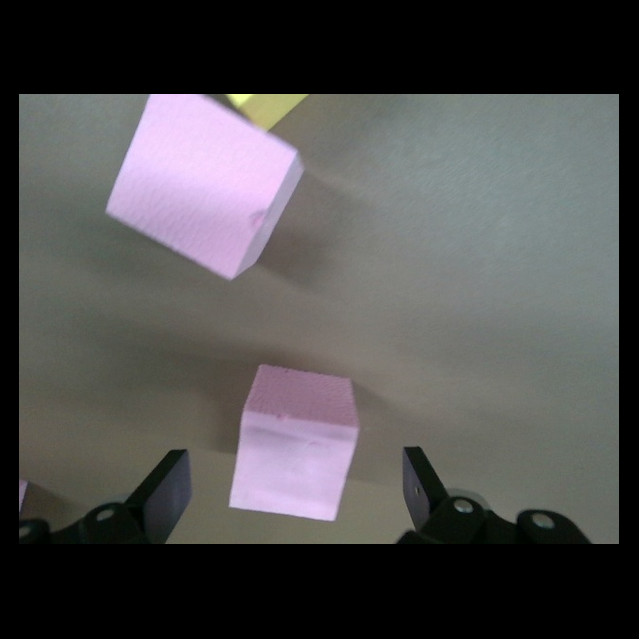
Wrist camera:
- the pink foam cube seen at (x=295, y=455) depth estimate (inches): 7.3
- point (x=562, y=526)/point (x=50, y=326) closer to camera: point (x=562, y=526)
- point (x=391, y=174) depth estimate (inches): 7.8
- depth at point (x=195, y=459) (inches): 10.0
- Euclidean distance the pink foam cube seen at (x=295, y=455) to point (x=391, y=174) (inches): 6.3
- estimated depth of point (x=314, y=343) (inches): 9.0
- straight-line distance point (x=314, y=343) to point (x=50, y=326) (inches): 6.5
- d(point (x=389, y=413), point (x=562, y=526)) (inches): 6.0
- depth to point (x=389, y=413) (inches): 9.6
